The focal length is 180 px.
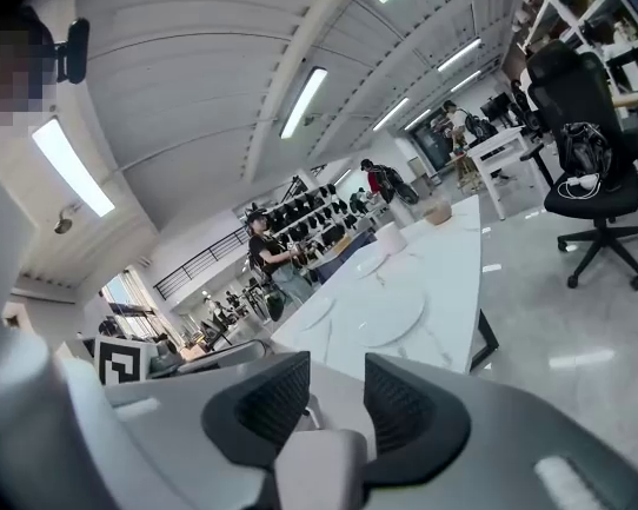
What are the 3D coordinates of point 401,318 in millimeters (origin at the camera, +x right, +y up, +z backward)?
(138, -106, -267)

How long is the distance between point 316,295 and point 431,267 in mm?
551

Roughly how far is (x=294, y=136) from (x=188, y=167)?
2061 mm

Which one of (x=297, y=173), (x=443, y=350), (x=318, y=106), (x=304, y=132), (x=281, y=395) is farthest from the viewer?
(x=297, y=173)

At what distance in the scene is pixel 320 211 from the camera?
11.405 ft

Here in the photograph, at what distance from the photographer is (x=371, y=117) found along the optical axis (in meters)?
4.045

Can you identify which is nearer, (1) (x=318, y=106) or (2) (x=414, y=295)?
(2) (x=414, y=295)

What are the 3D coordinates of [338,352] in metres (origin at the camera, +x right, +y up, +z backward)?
(0.035, -0.187, -0.310)

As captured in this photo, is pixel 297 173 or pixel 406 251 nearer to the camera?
pixel 406 251

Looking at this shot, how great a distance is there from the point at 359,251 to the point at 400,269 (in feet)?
1.789

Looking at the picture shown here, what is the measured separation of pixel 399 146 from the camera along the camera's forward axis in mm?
4375

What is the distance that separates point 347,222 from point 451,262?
138.07 inches

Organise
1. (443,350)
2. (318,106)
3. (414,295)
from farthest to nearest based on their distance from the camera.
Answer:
1. (318,106)
2. (414,295)
3. (443,350)

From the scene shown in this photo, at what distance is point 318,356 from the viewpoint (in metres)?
0.342

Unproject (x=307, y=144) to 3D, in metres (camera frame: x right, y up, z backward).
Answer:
(-0.294, 2.591, -3.841)

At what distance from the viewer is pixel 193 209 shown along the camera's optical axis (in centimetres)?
291.9

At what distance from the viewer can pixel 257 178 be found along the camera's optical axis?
3635 mm

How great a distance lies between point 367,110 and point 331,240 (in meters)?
3.470

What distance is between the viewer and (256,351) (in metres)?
0.190

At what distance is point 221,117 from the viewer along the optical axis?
5.957 ft

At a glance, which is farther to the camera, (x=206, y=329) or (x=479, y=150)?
(x=206, y=329)

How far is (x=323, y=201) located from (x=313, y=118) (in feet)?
5.447

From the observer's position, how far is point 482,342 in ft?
2.155
